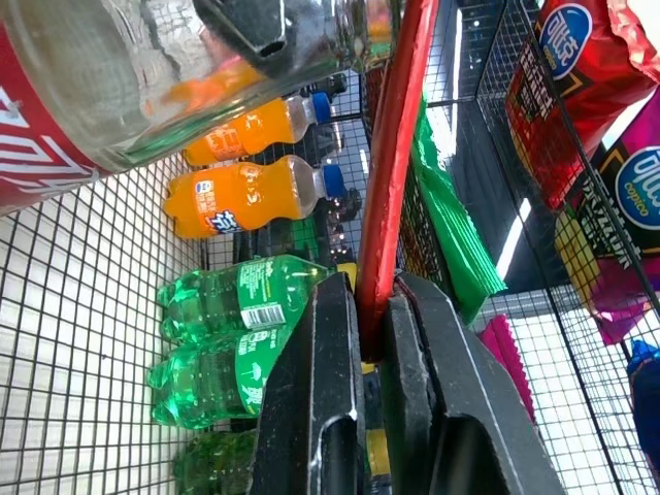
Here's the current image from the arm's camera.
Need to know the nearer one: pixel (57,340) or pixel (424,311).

Pixel (424,311).

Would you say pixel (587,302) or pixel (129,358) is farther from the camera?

Pixel (587,302).

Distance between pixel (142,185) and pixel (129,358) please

15 centimetres.

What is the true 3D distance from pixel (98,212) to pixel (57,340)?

9 centimetres.

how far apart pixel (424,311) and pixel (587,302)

33 centimetres.

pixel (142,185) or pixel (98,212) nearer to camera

Pixel (98,212).

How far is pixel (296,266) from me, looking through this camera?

34 centimetres.

